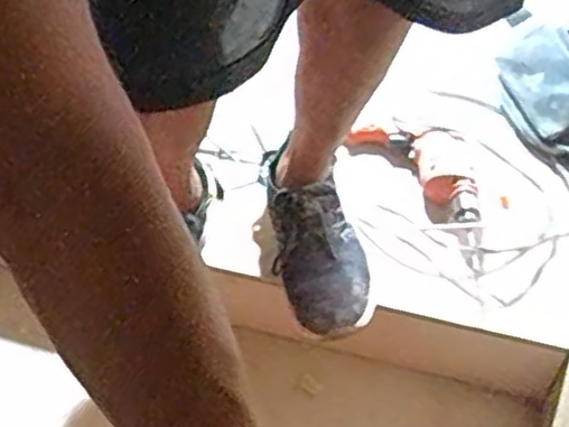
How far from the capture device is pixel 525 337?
0.94 m

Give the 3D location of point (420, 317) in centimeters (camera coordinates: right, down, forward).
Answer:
(16.6, 12.7, 93.4)

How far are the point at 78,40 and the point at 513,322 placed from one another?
0.82 meters

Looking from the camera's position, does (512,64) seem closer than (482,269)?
No

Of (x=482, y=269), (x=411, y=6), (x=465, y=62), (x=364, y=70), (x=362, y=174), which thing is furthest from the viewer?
(x=465, y=62)

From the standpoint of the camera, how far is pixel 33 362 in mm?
1038

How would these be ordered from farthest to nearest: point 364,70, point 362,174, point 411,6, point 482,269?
point 362,174
point 482,269
point 364,70
point 411,6

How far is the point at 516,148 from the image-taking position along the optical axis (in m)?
1.14

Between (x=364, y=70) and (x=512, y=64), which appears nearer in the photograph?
(x=364, y=70)

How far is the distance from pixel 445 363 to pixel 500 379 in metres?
0.07

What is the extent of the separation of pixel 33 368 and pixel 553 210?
740 millimetres

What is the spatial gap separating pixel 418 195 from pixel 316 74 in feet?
0.97

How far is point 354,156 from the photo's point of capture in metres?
1.12

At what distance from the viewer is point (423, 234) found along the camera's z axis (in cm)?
100.7

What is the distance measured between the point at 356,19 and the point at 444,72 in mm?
508

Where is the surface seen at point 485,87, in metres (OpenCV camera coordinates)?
(0.305, -0.189, 1.177)

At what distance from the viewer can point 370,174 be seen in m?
1.09

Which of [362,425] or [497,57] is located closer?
[362,425]

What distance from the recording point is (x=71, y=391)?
3.299 ft

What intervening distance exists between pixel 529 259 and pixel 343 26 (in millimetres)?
445

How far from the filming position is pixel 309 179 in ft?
3.11

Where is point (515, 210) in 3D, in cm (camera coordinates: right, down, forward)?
(31.5, -0.4, 105.3)

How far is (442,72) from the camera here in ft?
3.98
